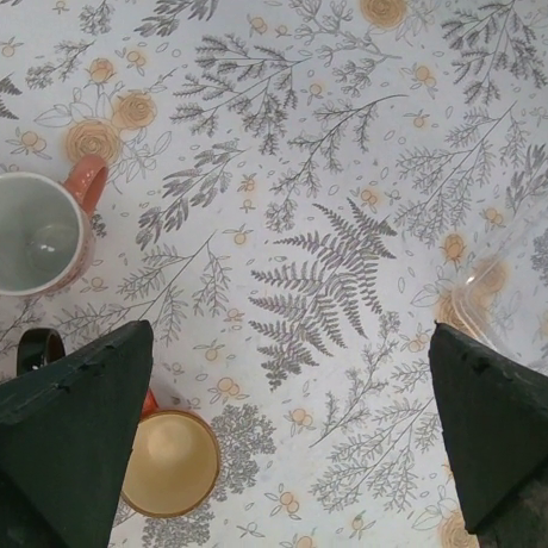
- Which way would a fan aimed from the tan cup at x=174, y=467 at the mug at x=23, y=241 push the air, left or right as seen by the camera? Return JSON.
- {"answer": "left"}
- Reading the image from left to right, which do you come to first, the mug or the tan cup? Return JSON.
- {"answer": "the mug"}
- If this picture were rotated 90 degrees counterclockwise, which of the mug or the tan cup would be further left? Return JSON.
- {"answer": "the mug"}
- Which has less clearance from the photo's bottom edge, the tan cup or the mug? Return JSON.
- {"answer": "the tan cup"}
